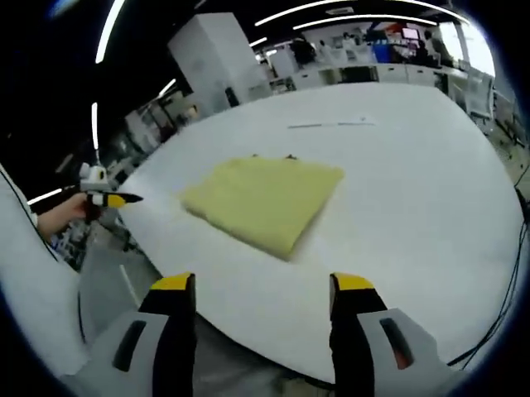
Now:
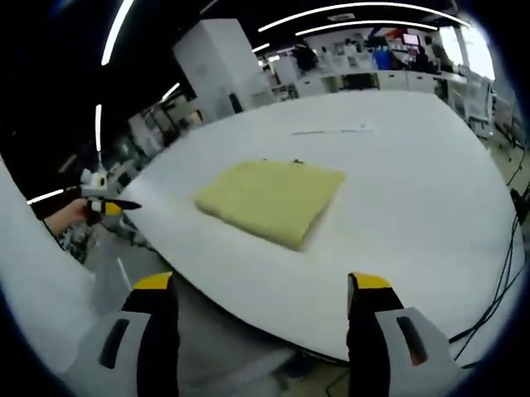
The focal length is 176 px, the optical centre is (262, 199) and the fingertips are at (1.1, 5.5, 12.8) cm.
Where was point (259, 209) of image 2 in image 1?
[248, 211]
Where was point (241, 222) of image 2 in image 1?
[228, 226]
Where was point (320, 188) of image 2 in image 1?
[317, 187]
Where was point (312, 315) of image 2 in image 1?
[300, 334]
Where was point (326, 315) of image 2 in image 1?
[316, 335]
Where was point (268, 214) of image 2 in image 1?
[257, 217]
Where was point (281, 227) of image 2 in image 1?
[270, 233]
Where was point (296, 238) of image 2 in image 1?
[286, 247]
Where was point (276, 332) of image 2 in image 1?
[260, 352]
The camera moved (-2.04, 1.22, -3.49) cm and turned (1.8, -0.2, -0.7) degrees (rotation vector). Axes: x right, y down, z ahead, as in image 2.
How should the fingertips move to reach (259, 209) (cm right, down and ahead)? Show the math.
Match in image 1: (248, 211)
Lens distortion: small
With the camera's turn undone = (248, 211) rotated by (-1.8, 0.2, 0.7) degrees = (248, 216)
Shift in x = 248 - 259 = -11 px
Pixels from centre = 248 - 262 = -14 px
Depth = (focal length * move right - pixels from centre * move ahead) / shift = (176 * (-2.04) - (-14) * (-3.49)) / (-11) = (-359.04 - 48.86) / (-11) = -407.9 / (-11) = 37.1 cm
Right of the camera ~ -0.5 cm
Down from the camera ~ 2.2 cm
Offset = (right, down, depth) - fingertips = (-0.5, 2.2, 37.1) - (1.1, 5.5, 12.8) = (-1.6, -3.3, 24.3) cm
If I closed now, would that point be between the fingertips? no
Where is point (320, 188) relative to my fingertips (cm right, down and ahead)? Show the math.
Match in image 1: (317, 187)
Lens distortion: small
With the camera's turn undone = (317, 187) rotated by (-1.8, 0.2, 0.7) degrees = (318, 193)
Shift in y = 193 - 188 = 5 px, too small to triangulate
Depth by eye ~ 34.1 cm
Right of the camera ~ 11.9 cm
Down from the camera ~ -2.0 cm
Offset = (right, down, depth) - fingertips = (11.9, -2.0, 34.1) - (1.1, 5.5, 12.8) = (10.8, -7.5, 21.3) cm
If I closed now, would that point be between the fingertips? no
